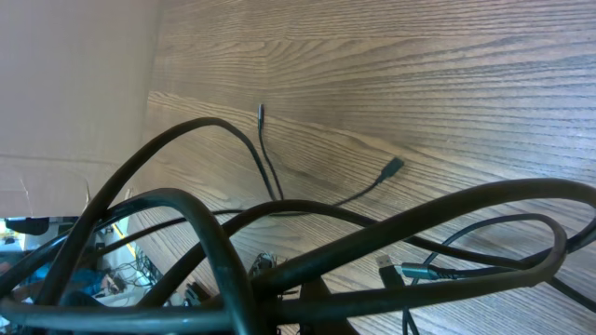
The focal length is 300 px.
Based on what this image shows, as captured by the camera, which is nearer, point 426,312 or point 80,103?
point 426,312

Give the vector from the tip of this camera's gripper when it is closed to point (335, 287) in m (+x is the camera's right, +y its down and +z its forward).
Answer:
(0.053, 0.123, 0.299)

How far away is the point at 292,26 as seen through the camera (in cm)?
48.0

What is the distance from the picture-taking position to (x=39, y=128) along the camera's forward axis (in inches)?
27.69

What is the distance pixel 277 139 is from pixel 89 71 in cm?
59.0

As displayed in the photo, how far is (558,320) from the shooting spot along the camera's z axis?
24.9cm

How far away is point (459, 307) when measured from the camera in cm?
29.7

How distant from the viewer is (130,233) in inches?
34.44

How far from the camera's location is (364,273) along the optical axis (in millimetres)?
369

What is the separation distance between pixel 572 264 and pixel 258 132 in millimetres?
421

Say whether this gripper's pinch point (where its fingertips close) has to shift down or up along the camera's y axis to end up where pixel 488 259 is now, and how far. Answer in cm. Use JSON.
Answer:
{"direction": "down", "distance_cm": 4.9}

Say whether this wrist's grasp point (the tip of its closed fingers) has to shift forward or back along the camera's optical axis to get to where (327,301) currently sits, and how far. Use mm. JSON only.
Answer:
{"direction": "back", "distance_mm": 27}

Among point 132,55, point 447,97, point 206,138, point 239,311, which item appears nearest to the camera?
point 239,311

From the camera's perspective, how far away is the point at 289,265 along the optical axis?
0.08 metres

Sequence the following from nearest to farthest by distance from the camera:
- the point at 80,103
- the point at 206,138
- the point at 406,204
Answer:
the point at 406,204
the point at 206,138
the point at 80,103

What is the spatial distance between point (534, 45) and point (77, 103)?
897 mm

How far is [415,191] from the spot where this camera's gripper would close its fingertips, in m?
0.27

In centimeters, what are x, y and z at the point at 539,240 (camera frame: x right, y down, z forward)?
(21.2, 6.5, 25.9)

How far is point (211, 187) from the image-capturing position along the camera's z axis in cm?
60.7

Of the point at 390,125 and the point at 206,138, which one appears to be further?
the point at 206,138

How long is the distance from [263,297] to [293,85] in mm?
429

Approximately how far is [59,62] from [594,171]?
0.95m

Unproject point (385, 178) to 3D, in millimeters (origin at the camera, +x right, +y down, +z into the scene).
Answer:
(107, 14, 358)

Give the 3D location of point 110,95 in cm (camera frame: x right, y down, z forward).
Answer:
(-49.0, -18.8, 79.4)

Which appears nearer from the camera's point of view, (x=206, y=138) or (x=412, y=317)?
(x=412, y=317)

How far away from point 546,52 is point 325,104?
242 millimetres

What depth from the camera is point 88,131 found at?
775 mm
